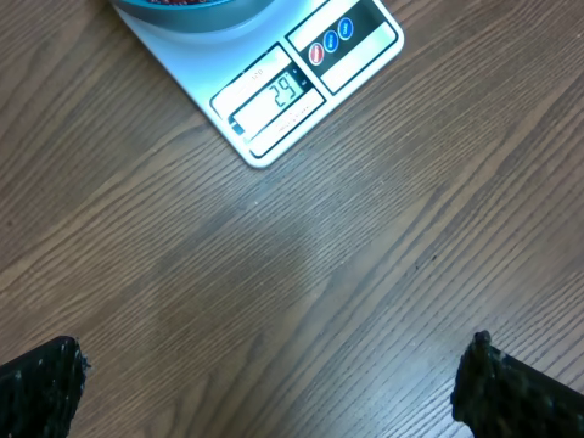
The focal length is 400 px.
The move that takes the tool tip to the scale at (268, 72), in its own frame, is 0.006 m to the left, 0.042 m up and 0.233 m forward.
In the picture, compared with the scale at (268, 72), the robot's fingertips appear lower.
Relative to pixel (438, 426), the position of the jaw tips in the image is higher.
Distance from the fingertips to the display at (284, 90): 0.231 m.
